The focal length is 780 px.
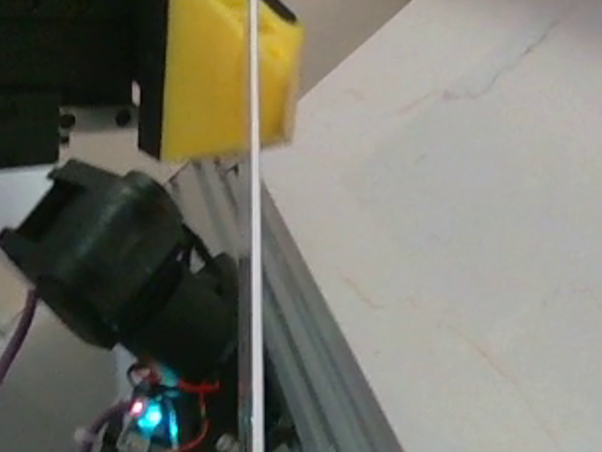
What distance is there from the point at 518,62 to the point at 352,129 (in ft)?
0.44

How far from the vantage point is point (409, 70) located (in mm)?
591

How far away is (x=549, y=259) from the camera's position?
0.37m

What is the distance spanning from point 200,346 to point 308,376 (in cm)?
6.7

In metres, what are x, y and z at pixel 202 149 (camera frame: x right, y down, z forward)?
(-0.027, -0.021, 0.212)

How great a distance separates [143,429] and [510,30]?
1.155 ft

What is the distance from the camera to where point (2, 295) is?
78.4cm

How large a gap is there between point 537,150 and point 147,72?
0.26 m

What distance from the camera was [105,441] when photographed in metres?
0.51

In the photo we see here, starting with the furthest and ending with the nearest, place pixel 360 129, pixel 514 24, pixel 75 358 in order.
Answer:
pixel 75 358 > pixel 360 129 > pixel 514 24

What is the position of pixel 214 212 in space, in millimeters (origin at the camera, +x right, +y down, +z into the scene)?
(-73, -12, 649)

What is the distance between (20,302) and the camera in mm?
787

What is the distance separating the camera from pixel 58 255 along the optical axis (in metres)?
0.39

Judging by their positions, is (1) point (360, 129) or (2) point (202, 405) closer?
(2) point (202, 405)

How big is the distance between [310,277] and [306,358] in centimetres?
6.7

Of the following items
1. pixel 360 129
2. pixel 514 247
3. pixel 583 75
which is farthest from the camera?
pixel 360 129

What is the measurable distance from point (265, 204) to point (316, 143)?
0.206 feet

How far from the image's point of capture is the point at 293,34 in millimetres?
198

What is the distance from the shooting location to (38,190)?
1.370 ft

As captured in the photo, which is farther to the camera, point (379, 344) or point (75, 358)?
point (75, 358)

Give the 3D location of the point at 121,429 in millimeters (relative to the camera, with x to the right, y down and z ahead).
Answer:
(-117, 132, 496)

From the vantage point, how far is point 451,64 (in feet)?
1.82
